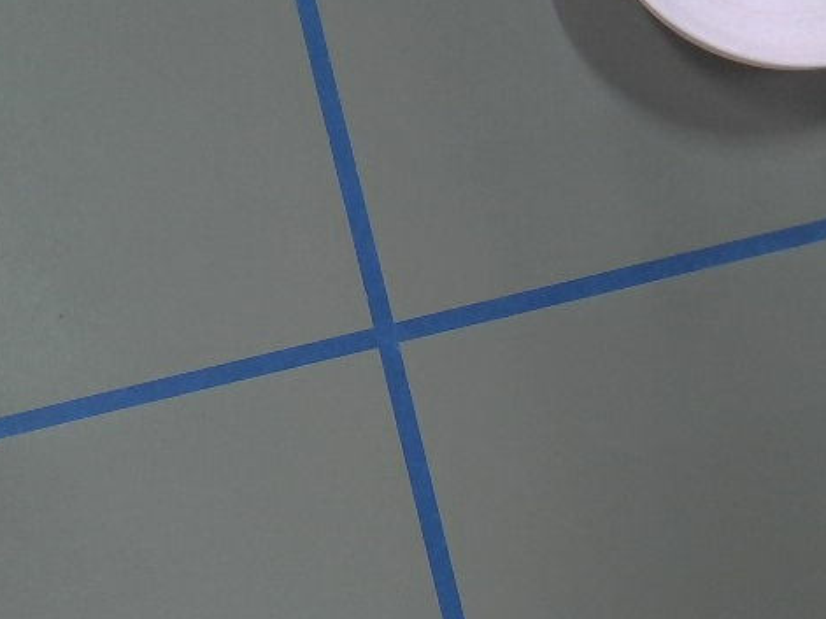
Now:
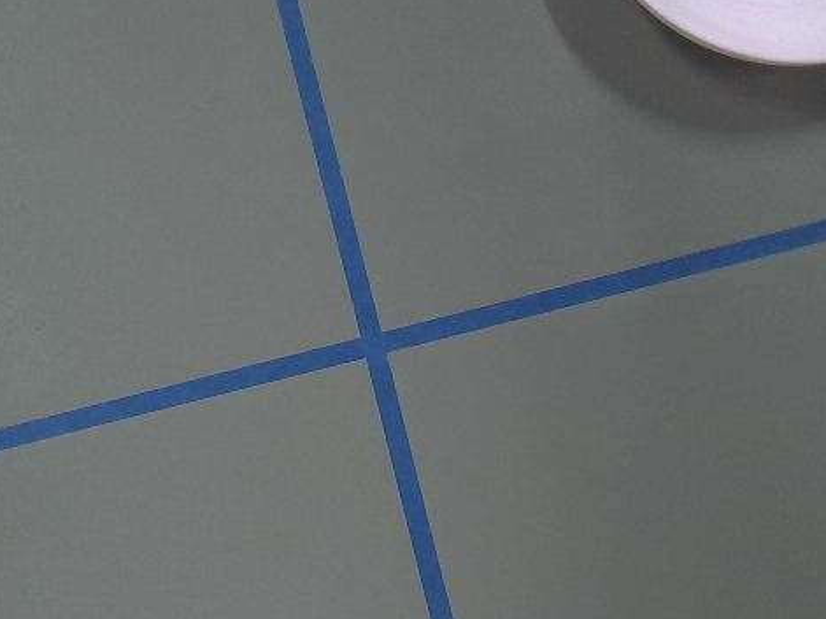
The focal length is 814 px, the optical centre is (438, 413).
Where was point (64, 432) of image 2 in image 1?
[84, 416]
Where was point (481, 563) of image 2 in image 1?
[488, 548]
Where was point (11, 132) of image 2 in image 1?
[38, 126]
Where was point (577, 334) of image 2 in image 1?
[584, 326]
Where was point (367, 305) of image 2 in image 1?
[380, 297]
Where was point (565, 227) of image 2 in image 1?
[573, 223]
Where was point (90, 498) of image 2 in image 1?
[108, 481]
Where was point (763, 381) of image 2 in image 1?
[764, 374]
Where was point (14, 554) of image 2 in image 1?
[34, 535]
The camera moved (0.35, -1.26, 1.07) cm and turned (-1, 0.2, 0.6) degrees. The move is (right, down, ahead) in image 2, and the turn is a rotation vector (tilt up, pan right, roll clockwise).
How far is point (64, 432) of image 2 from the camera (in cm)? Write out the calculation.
Same point in image 1: (84, 416)
Lens distortion: small
With the camera's turn undone = (84, 416) rotated by (1, -0.2, -0.6) degrees = (81, 406)
Shift in y = 406 − 432 = -26 px
Pixels from centre = 406 − 413 = -7 px
Depth = (focal length × move down − pixels from centre × move ahead) ÷ shift = (814 × (-1.26) − (-7) × 1.07) ÷ (-26) = (-1025.64 − (-7.49)) ÷ (-26) = -1018.15 ÷ (-26) = 39.2 cm
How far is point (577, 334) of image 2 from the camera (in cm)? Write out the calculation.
Same point in image 1: (584, 326)
Lens distortion: small
With the camera's turn undone = (584, 326) rotated by (1, -0.2, -0.6) degrees = (580, 310)
Shift in y = 310 − 334 = -24 px
Pixels from centre = 310 − 413 = -103 px
Depth = (focal length × move down − pixels from centre × move ahead) ÷ shift = (814 × (-1.26) − (-103) × 1.07) ÷ (-24) = (-1025.64 − (-110.21)) ÷ (-24) = -915.43 ÷ (-24) = 38.1 cm
